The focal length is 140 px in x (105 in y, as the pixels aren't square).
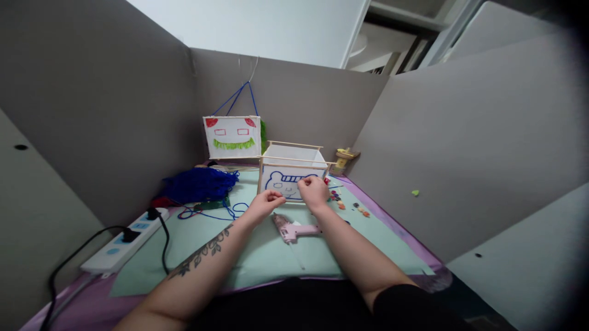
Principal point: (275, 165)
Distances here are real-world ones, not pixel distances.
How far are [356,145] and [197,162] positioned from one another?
30.75 inches

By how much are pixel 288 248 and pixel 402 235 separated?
36.4cm

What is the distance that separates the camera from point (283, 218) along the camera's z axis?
41.4 centimetres

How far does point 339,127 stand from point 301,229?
1099mm

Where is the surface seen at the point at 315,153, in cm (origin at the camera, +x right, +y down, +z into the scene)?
(16.9, -6.9, 60.8)

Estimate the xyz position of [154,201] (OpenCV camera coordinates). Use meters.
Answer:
(-0.345, 0.137, 0.411)

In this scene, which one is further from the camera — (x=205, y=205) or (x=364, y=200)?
(x=364, y=200)

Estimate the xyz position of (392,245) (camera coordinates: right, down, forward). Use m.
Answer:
(0.324, 0.296, 0.401)

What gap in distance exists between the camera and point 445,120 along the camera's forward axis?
45.7 centimetres

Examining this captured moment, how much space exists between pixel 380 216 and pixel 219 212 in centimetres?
54.5

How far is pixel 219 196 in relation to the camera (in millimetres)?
476

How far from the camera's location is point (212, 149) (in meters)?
0.528

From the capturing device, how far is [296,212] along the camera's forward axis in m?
0.465

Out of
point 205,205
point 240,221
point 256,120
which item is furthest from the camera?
point 256,120

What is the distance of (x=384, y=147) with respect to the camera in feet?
1.937

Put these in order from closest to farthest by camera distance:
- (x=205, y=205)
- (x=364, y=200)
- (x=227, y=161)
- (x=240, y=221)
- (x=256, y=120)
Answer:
(x=240, y=221)
(x=205, y=205)
(x=256, y=120)
(x=364, y=200)
(x=227, y=161)

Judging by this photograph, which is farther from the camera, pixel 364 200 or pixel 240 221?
pixel 364 200

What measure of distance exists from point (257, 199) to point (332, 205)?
0.314 meters

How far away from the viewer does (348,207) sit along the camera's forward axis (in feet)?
1.767

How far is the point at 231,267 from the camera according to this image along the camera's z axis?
0.293m

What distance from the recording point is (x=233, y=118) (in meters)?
0.498

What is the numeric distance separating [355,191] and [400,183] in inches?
6.92

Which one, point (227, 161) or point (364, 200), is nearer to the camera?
point (364, 200)
